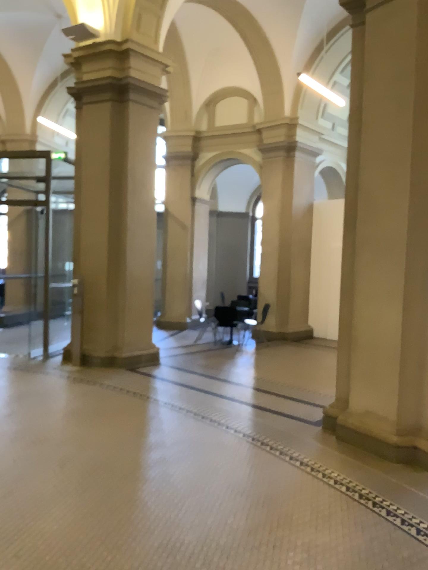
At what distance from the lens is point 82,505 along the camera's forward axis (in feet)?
10.2

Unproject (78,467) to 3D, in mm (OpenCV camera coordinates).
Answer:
(-1030, 1441, 3672)

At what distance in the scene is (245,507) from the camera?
3.16m

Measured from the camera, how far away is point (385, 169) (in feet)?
13.5

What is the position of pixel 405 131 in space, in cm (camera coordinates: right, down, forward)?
(158, -121, 395)

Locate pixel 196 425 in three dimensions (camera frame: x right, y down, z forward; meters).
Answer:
(-0.17, 1.43, 4.69)

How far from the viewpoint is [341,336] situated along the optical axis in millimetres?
4492

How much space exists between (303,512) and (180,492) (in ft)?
2.74

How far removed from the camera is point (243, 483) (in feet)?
11.5

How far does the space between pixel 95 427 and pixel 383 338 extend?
2.73 m

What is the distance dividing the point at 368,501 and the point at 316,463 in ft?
2.07

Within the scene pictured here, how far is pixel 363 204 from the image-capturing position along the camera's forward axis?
14.2 ft

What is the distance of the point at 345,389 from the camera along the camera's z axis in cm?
449

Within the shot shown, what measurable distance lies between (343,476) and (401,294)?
4.93ft

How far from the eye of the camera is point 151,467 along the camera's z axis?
3.70 metres

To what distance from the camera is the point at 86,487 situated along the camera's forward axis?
3354 millimetres
